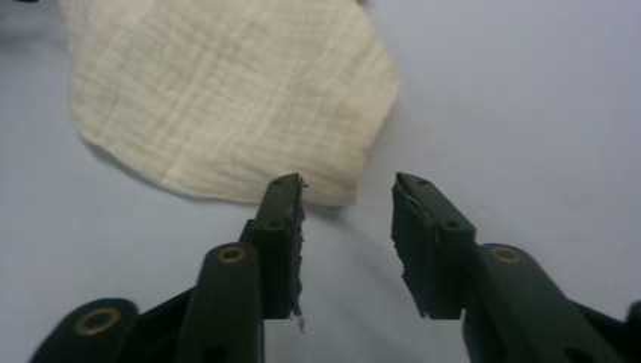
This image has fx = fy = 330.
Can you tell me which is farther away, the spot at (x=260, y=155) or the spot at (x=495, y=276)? the spot at (x=260, y=155)
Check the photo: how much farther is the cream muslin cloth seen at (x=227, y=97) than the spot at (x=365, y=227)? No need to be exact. 35 mm
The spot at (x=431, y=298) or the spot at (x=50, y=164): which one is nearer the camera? the spot at (x=431, y=298)
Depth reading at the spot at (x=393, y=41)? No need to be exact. 192 mm
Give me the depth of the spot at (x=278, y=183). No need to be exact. 100 mm
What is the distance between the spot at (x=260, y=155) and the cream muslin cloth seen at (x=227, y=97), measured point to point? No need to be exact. 46 mm
